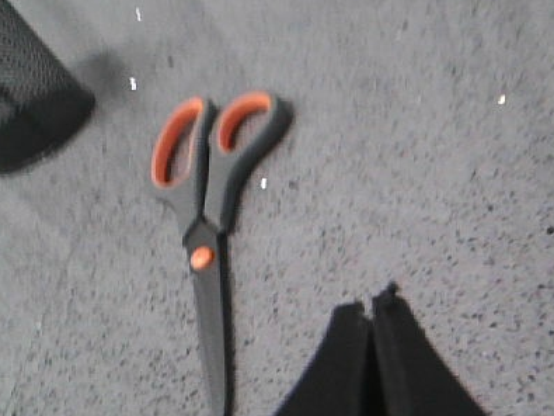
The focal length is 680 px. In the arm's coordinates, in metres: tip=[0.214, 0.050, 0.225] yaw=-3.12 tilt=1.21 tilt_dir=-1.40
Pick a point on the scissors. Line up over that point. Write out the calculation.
Scissors: at (198, 179)
Going straight down, the gripper lands: below the image
Error right in the image ~ -0.127 m
Error up in the image ~ 0.181 m
Image right, in the arm's axes = (cos(yaw), sin(yaw)) = (cos(-3.12), sin(-3.12)) = (-1.000, -0.022)
Image up, in the arm's axes = (-sin(yaw), cos(yaw)) = (0.022, -1.000)
Move = error right * image right + error up * image up = -0.127 * (-1.000, -0.022) + 0.181 * (0.022, -1.000) = (0.131, -0.178) m
New position = tip + move = (0.214, 0.050) + (0.131, -0.178) = (0.345, -0.128) m
Distance to move = sqrt(0.131**2 + (-0.178)**2) = 0.221 m
Lined up before moving (within 0.02 m)? 0.221 >= 0.02, so no
